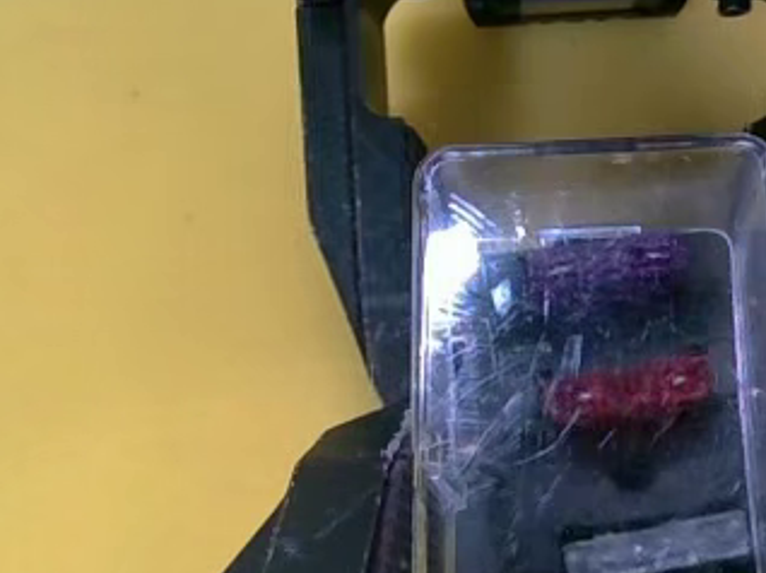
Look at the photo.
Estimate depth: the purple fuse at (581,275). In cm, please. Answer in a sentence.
From where the picture was taken, the purple fuse at (581,275) is about 10.0 centimetres away.
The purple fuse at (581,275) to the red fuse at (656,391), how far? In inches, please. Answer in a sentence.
The Euclidean distance from the purple fuse at (581,275) to the red fuse at (656,391) measures 0.6 inches.
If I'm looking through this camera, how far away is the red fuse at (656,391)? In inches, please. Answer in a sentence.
From the viewpoint of this photo, the red fuse at (656,391) is 3.8 inches away.
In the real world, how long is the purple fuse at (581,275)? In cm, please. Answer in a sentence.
The longest side of the purple fuse at (581,275) is approximately 1.6 centimetres.
